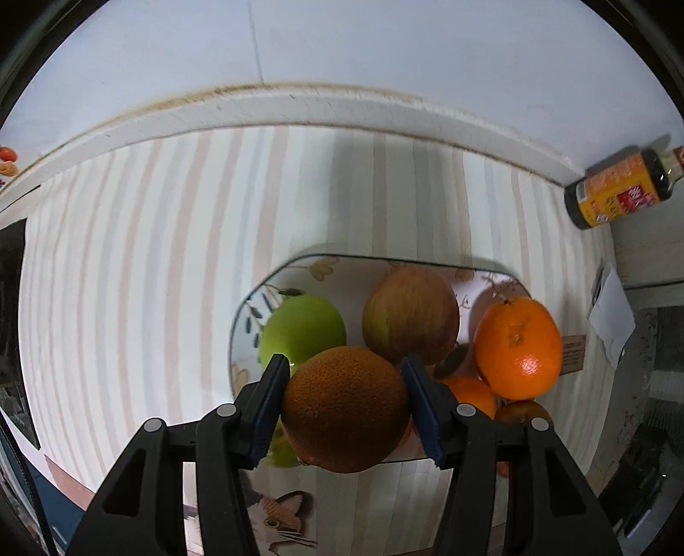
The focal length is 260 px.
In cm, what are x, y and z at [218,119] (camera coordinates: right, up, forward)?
(-12.4, 16.9, 19.6)

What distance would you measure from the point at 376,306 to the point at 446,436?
0.322 feet

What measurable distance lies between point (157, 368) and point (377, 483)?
0.229 meters

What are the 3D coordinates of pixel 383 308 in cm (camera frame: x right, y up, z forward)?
(2.3, -1.0, 15.4)

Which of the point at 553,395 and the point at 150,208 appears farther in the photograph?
the point at 553,395

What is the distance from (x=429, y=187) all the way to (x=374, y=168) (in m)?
0.055

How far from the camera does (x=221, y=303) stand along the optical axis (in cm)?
19.8

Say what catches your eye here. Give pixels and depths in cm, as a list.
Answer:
- striped tabletop (128, 278): 18.9 cm
- glossy bright orange (517, 347): 14.9 cm
- red-green apple (411, 314): 14.4 cm
- green apple (304, 327): 14.7 cm
- dull brownish orange (344, 411): 9.0 cm

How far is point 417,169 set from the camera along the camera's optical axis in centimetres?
22.7

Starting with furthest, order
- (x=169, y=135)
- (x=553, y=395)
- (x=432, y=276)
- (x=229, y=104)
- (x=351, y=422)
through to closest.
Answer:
(x=553, y=395)
(x=169, y=135)
(x=229, y=104)
(x=432, y=276)
(x=351, y=422)

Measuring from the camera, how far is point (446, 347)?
148mm

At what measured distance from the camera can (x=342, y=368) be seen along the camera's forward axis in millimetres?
102

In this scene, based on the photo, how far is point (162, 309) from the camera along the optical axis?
0.628 feet

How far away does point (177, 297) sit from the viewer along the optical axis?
19.4cm

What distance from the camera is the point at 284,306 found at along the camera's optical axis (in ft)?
0.509

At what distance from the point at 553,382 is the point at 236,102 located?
359mm

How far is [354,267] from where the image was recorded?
18.8cm

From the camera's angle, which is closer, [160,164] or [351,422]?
[351,422]
